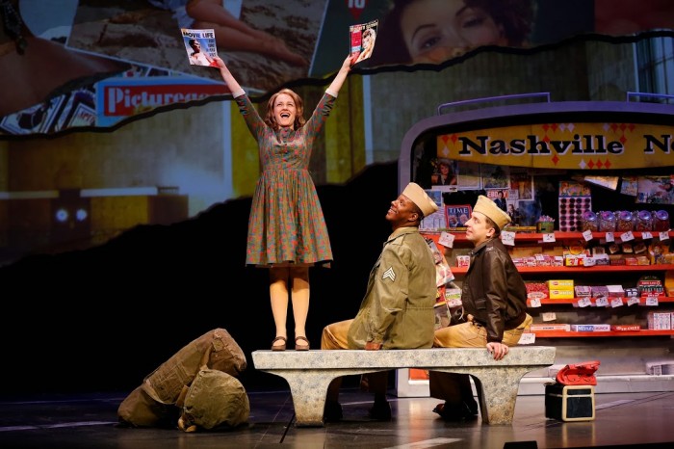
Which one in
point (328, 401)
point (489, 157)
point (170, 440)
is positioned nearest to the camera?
point (170, 440)

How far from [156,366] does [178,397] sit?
4.89m

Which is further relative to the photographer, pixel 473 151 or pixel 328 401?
pixel 473 151

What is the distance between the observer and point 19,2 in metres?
14.5

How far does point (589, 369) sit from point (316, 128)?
2151mm

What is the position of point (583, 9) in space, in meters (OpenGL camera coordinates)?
(2.15, 1.88, -14.67)

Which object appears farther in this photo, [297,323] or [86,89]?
[86,89]

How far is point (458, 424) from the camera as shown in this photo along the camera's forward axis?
9.59 meters

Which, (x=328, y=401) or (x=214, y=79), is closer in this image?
(x=328, y=401)

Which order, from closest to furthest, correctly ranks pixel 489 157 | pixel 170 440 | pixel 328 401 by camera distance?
pixel 170 440
pixel 328 401
pixel 489 157

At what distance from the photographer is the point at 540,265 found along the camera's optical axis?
13215 millimetres

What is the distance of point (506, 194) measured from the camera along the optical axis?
13.5m

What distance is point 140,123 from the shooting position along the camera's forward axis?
47.1 ft

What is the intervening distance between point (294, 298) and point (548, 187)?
4.47 meters

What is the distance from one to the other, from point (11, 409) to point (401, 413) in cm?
296

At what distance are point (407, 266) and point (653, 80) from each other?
5.99 meters

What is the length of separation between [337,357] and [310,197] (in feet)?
3.31

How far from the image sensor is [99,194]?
14286 mm

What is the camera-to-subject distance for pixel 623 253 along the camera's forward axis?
529 inches

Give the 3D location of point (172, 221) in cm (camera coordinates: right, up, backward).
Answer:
(-139, 3, -1421)

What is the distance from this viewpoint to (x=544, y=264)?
43.4 feet

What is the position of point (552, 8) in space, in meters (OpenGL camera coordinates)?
(1.88, 1.89, -14.69)

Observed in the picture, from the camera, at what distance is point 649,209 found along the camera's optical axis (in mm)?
13660
